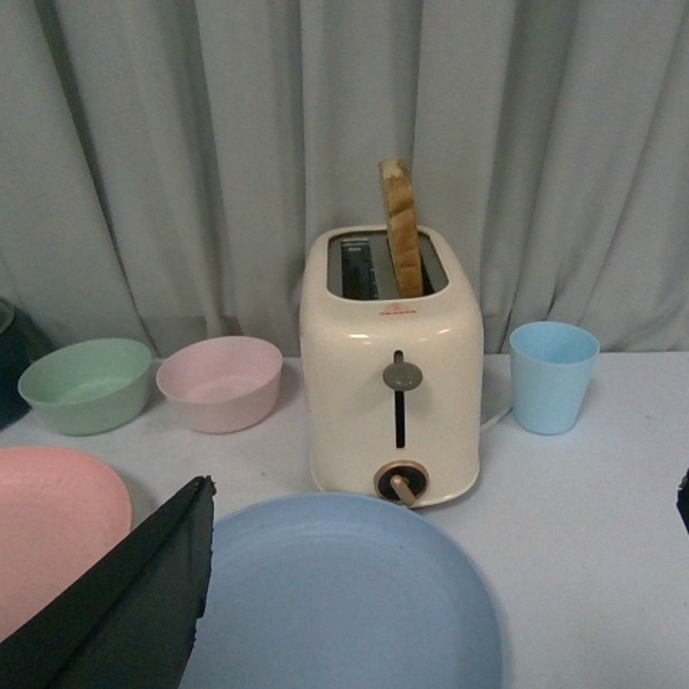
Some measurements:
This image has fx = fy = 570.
Keeping the gripper fixed, to line up with it the light blue plate at pixel [338, 592] would have to be pushed in this view to the right.
To sit at the horizontal centre of the frame, the pink plate at pixel [15, 520] should move right.
The photo shows the light blue cup, relative to the light blue plate at pixel [338, 592], on the right.
